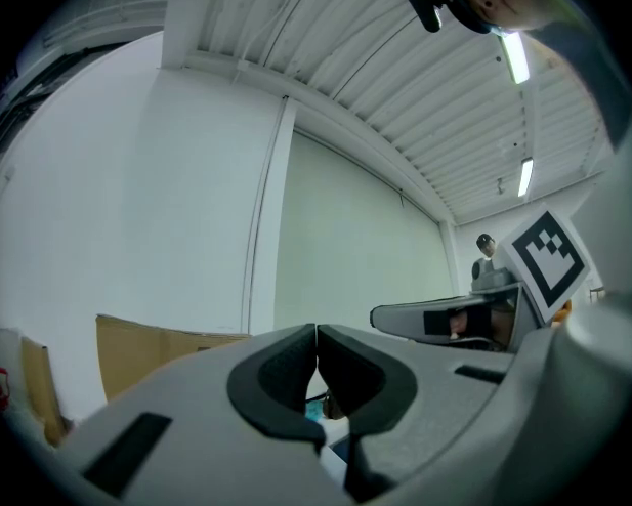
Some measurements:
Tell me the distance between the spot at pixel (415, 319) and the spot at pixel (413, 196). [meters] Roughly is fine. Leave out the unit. 2.8
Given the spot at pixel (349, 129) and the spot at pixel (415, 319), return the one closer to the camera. spot at pixel (415, 319)
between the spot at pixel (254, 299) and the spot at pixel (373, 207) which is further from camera spot at pixel (373, 207)
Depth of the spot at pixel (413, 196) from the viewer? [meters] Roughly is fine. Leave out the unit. 2.3
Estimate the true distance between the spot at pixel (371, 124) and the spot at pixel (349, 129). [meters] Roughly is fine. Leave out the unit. 0.4
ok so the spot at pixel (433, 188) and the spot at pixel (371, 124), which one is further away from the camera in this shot spot at pixel (433, 188)
